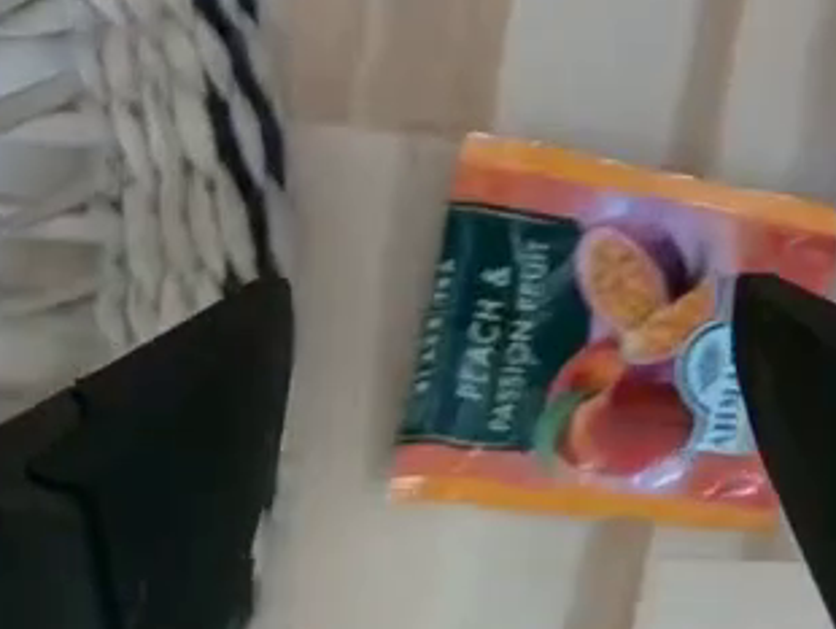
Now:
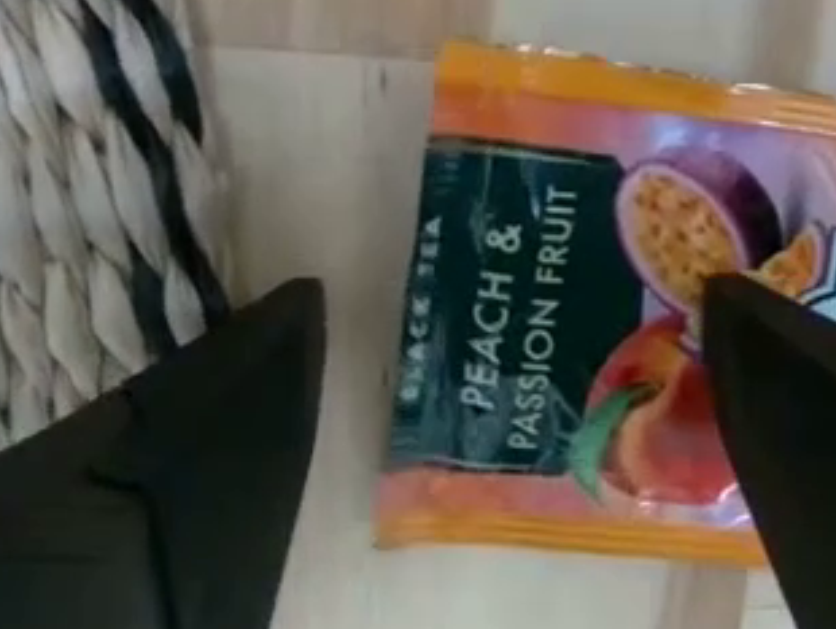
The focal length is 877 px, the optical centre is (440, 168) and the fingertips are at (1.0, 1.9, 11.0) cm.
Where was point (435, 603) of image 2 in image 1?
[427, 544]
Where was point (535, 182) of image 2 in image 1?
[520, 236]
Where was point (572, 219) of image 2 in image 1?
[545, 264]
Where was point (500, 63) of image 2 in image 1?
[503, 149]
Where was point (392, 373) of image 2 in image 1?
[409, 371]
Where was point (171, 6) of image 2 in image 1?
[272, 91]
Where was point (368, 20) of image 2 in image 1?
[406, 107]
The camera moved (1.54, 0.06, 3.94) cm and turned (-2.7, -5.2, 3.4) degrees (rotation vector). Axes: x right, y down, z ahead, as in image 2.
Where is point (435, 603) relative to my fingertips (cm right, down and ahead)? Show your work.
Same point in image 1: (427, 544)
Lens distortion: small
Corrected for the turn = (427, 544) rotated by (2.7, 5.2, -3.4) degrees = (527, 495)
Shift in y = 495 - 603 = -108 px
Pixels from centre = 495 - 168 = 327 px
Depth = (focal length * move down - pixels from centre * move ahead) / shift = (877 * 0.06 - 327 * 3.94) / (-108) = (52.62 - 1288.38) / (-108) = -1235.76 / (-108) = 11.4 cm
Right of the camera = (x - centre x) * depth / focal length = (435 - 440) * 11.4 / 877 = -0.1 cm
Down from the camera = (y - centre y) * depth / focal length = (603 - 168) * 11.4 / 877 = 5.7 cm
From the fingertips = (right, down, depth) - fingertips = (-0.1, 5.7, 11.4) - (1.0, 1.9, 11.0) = (-1.1, 3.8, 0.4) cm
Between the fingers? no
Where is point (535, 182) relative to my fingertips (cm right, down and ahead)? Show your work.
Same point in image 1: (520, 236)
Lens distortion: small
Corrected for the turn = (520, 236) rotated by (2.7, 5.2, -3.4) degrees = (604, 188)
Shift in x = 604 - 535 = 69 px
Pixels from centre = 604 - 440 = 164 px
Depth = (focal length * move right - pixels from centre * move ahead) / shift = (877 * 1.54 - 164 * 3.94) / 69 = (1350.58 - 646.16) / 69 = 704.42 / 69 = 10.2 cm
Right of the camera = (x - centre x) * depth / focal length = (535 - 440) * 10.2 / 877 = 1.1 cm
Down from the camera = (y - centre y) * depth / focal length = (182 - 168) * 10.2 / 877 = 0.2 cm
From the fingertips = (right, down, depth) - fingertips = (1.1, 0.2, 10.2) - (1.0, 1.9, 11.0) = (0.1, -1.7, -0.8) cm
Between the fingers? no
